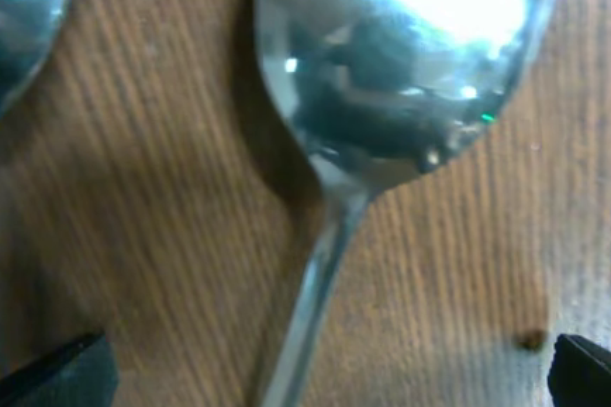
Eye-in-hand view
left or right of the gripper, the shiny spoon seen at [401, 64]?
Answer: right
What's the depth to the shiny spoon seen at [401, 64]? In millimetres, please.
Answer: 68
